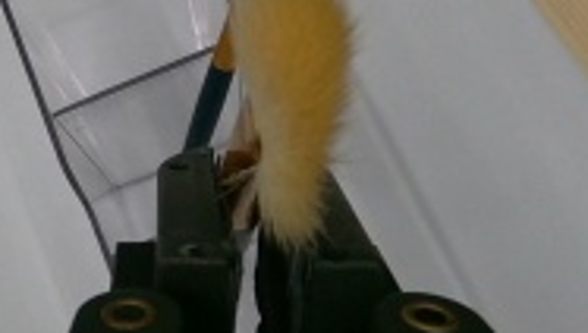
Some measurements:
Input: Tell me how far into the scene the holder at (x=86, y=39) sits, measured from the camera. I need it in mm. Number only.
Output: 291
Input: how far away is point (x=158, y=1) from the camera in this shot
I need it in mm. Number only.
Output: 299
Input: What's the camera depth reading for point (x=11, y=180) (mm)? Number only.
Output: 275
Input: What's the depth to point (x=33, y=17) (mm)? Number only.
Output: 293
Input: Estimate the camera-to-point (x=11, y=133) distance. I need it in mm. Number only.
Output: 280
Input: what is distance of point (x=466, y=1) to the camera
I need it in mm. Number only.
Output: 313
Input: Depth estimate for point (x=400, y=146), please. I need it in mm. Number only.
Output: 294
